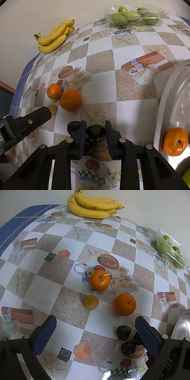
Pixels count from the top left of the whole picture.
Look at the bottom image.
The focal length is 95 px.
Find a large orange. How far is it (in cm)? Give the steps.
Position in the image: (125, 304)
Edge pixels: (122, 316), (127, 293)
Size in pixels = sqrt((127 - 122)^2 + (316 - 293)^2) = 24 px
Physical size: about 4.0 cm
Distance from the camera = focal length * physical size / size in pixels = 95 * 4.0 / 24 = 15.8 cm
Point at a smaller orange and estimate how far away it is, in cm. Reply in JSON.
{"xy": [100, 280], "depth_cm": 15.7}
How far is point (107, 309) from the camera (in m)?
0.171
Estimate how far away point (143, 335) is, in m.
0.083
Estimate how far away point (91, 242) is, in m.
0.224
